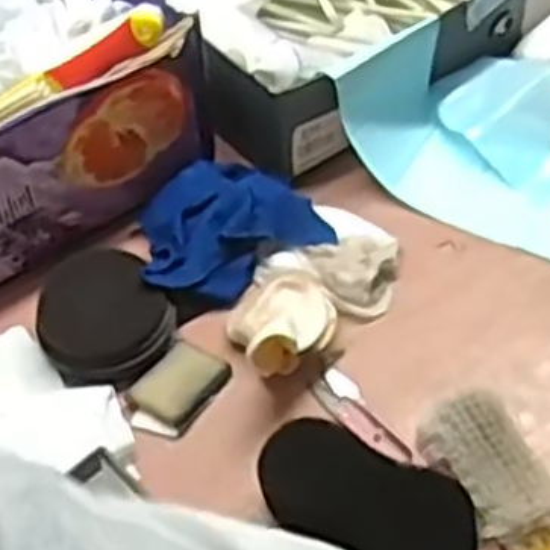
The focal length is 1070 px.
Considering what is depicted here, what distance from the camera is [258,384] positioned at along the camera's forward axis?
2.315ft

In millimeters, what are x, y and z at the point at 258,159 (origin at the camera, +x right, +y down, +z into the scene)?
(-13, -88, 816)

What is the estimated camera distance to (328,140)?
795 millimetres

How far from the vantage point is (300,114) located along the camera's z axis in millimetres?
748

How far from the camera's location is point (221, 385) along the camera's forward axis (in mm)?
704

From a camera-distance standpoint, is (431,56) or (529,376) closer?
(529,376)

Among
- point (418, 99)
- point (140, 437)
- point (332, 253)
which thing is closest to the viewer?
point (140, 437)

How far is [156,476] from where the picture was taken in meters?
0.667

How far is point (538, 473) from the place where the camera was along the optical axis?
0.618 meters

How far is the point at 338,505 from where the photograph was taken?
0.636 meters

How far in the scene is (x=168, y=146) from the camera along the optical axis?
0.773 metres

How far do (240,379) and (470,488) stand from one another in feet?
0.547

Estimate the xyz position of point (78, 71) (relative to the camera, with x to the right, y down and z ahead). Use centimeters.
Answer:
(-13.2, -13.6, 70.4)

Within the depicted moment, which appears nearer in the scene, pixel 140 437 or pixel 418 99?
pixel 140 437

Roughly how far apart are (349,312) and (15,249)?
9.37 inches

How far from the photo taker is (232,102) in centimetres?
78.6

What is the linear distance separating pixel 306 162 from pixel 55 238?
0.640 ft

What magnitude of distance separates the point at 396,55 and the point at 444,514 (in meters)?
0.362

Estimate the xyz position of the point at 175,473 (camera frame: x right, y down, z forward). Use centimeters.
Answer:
(-6.2, 12.2, 66.8)

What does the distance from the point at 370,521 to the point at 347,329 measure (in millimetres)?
148

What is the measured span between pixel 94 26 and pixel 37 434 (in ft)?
1.003

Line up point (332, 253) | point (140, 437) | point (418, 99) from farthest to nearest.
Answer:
point (418, 99), point (332, 253), point (140, 437)
